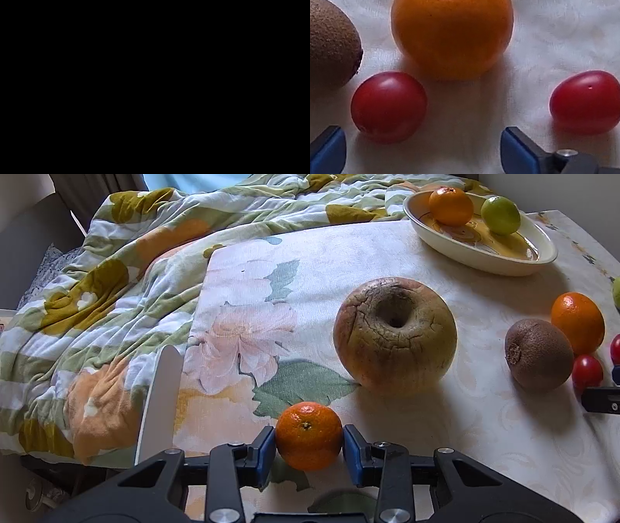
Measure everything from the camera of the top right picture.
The tomato at 389,106 measures 3.2 cm across.
